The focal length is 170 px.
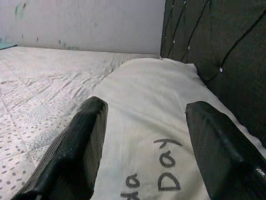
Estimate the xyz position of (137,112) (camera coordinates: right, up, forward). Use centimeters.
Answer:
(0.8, -2.0, 25.8)

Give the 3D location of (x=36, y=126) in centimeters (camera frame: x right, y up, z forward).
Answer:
(-25.9, -7.4, 45.9)

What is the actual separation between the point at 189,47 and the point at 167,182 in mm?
597

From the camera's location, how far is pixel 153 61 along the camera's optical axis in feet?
1.71

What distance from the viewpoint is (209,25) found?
505mm

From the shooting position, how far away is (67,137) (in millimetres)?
62

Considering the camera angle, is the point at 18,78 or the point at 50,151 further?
the point at 18,78

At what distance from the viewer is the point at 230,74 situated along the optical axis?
0.39m

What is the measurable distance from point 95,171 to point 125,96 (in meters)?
0.23

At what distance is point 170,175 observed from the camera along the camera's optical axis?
184 mm

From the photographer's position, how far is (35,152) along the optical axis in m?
0.38

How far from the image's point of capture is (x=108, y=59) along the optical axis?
1.17m

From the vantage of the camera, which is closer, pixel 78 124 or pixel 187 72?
pixel 78 124

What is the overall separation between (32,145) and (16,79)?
488mm

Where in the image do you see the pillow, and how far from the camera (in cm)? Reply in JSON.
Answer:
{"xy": [149, 108], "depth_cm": 26.2}

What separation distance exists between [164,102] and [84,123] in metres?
0.22

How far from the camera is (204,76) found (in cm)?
52.5

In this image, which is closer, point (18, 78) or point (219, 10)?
point (219, 10)
